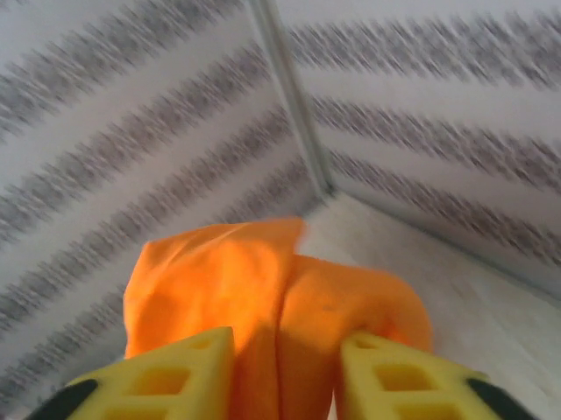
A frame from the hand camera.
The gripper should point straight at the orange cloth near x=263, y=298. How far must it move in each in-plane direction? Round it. The offset is 1 cm to the left and 1 cm up.
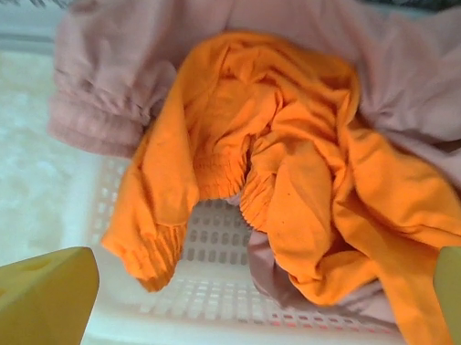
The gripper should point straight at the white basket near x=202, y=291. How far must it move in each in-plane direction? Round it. The offset is 5 cm to the left and 15 cm down.
